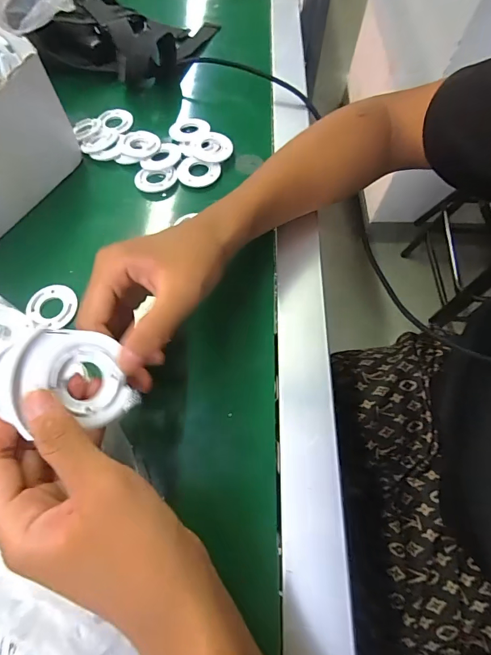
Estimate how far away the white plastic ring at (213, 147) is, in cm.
38.5
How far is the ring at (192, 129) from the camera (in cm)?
40.3
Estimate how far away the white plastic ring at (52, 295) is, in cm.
32.0
